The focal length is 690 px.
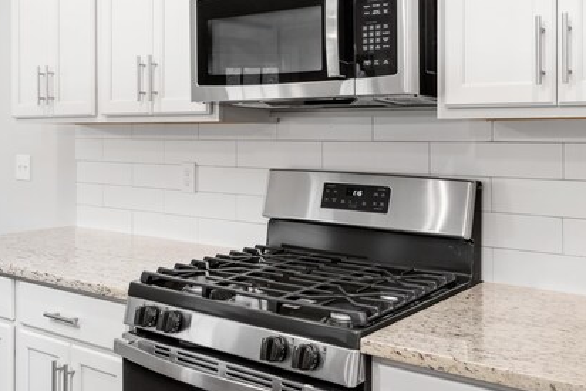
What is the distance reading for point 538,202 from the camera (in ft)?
6.08

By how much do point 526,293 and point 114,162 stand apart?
6.02 feet

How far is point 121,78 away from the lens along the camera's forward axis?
8.08 ft

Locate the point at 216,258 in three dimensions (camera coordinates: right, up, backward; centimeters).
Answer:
(-23, -19, -216)

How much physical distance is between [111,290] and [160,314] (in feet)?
0.85

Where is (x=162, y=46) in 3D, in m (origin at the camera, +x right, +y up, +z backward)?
(-0.44, 0.51, -2.33)

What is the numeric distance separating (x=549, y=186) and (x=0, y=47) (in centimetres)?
276

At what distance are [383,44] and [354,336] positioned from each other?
72 cm

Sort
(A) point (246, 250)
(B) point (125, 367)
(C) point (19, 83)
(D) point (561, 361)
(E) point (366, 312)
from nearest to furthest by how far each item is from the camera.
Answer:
(D) point (561, 361) < (E) point (366, 312) < (B) point (125, 367) < (A) point (246, 250) < (C) point (19, 83)

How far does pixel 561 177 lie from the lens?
5.92ft

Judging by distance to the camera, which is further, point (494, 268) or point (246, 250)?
point (246, 250)

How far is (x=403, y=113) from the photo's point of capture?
6.82 ft

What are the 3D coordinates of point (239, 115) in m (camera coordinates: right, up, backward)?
(-0.18, 0.27, -2.29)

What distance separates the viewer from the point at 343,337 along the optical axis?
145cm

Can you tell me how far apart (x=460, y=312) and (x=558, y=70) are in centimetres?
61

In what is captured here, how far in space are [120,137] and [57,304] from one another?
3.12ft

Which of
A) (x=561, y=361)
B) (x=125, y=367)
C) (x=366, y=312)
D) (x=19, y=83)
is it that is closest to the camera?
(x=561, y=361)

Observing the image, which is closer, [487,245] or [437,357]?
[437,357]

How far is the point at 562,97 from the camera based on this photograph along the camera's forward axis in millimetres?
1505

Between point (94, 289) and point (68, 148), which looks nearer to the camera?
point (94, 289)

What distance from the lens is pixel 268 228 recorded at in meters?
2.37

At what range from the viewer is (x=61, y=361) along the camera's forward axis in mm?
2202

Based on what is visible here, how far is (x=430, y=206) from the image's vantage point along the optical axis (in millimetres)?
1959
